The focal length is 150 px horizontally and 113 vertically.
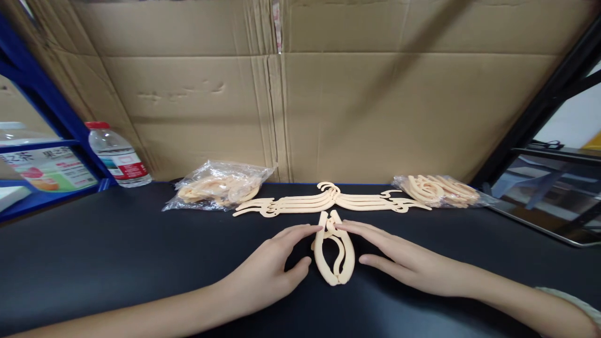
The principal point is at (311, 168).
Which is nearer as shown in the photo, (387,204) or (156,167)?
(387,204)

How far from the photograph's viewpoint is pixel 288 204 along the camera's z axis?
34.7 cm

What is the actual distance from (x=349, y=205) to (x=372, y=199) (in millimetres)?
71

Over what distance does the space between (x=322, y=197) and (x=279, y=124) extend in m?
0.28

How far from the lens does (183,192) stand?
0.33 meters

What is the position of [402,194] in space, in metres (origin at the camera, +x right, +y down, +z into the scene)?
(0.257, 0.097, 0.422)

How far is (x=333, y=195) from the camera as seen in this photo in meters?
0.39

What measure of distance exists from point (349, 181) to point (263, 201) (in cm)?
27.6

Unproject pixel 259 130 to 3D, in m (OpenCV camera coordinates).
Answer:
(-0.144, -0.141, 0.417)

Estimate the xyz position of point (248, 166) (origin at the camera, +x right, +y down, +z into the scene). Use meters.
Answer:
(-0.184, -0.008, 0.437)

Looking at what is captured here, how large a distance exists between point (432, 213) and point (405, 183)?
0.490ft

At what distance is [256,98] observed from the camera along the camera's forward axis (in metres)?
0.38

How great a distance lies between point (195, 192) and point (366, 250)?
367 millimetres

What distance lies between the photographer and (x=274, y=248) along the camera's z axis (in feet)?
0.59

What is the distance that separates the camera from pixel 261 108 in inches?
15.29

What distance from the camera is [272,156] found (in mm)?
450

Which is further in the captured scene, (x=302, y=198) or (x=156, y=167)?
(x=156, y=167)

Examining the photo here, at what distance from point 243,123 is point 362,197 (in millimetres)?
412

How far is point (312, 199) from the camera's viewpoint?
1.197 ft

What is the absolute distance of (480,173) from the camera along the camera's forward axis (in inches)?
19.04
